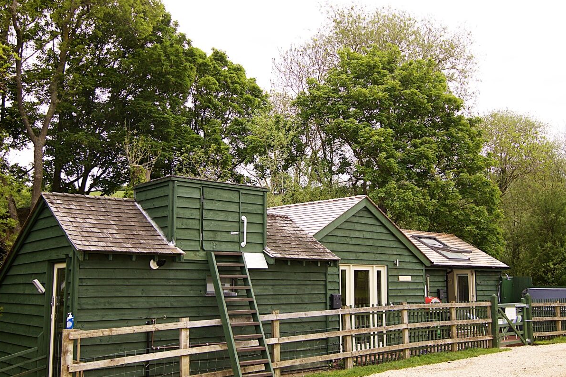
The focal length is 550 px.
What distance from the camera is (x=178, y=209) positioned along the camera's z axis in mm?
10287

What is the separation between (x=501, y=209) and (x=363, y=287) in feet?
61.4

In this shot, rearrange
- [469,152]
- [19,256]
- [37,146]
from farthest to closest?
[469,152], [37,146], [19,256]

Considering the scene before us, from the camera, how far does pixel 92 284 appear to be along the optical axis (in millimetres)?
8984

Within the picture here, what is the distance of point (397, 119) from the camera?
91.1 feet

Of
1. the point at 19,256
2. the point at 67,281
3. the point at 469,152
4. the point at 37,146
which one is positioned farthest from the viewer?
the point at 469,152

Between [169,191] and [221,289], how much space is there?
81.9 inches

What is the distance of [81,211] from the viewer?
9.86 m

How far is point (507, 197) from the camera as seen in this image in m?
33.1

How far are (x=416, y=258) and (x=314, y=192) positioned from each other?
12547mm

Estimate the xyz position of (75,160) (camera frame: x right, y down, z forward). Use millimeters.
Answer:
(-9914, -1357, 26151)

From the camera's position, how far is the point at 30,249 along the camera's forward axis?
10.6 metres

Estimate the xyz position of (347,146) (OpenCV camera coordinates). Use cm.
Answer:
(352, -227, 3008)

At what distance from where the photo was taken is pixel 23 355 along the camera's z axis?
1004 centimetres

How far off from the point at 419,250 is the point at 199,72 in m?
19.4

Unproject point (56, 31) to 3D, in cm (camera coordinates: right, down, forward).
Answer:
(-1033, -717, 2504)

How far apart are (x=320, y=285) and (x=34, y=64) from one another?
19.5 meters

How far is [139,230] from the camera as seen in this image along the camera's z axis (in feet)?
33.2

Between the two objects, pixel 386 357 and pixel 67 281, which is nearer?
pixel 67 281

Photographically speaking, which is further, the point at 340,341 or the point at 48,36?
the point at 48,36

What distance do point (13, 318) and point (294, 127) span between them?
20840 millimetres

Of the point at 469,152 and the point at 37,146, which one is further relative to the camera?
the point at 469,152

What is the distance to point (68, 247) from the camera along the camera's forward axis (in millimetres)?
9270
